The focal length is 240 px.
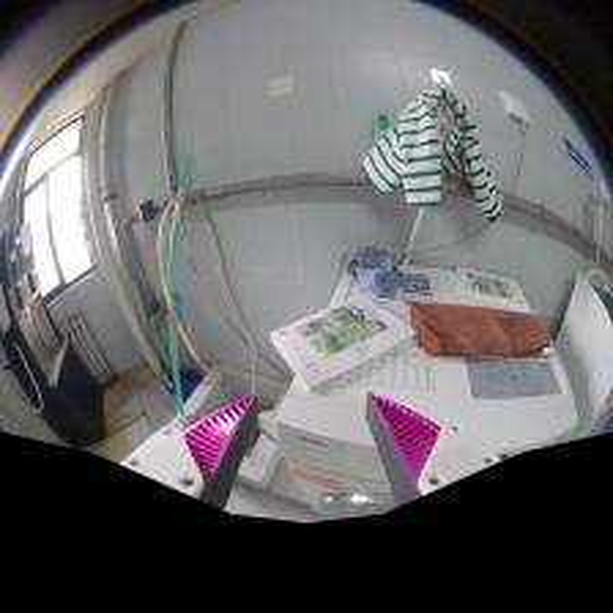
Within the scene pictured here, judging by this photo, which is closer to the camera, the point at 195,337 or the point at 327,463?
the point at 327,463

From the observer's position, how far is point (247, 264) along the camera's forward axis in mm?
952

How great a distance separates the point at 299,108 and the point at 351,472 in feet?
3.085

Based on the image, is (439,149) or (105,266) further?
(105,266)

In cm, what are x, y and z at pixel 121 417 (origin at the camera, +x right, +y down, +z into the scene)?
(-145.4, 87.6, 126.9)

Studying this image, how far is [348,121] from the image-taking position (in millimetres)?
558

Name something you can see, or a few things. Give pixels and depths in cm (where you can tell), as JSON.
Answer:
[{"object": "rust-brown towel", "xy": [483, 332], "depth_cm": 39.1}, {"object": "printed lid", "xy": [343, 337], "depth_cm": 43.2}, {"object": "white table", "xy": [521, 411]}, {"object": "window", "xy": [56, 206]}, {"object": "green-striped cloth", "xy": [433, 143], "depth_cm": 35.4}]

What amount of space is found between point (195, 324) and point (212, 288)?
348mm

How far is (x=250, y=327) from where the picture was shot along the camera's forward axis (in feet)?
3.747

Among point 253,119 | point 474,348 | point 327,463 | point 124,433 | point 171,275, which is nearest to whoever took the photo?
point 327,463

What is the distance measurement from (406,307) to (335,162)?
487mm

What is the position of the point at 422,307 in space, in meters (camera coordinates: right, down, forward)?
(0.250, 0.004, 0.476)

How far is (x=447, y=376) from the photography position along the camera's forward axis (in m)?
0.334

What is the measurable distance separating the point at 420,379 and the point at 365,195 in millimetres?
562

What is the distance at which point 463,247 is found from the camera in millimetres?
629

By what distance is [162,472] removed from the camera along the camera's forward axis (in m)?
0.057

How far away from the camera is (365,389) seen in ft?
1.109

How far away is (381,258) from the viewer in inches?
25.85
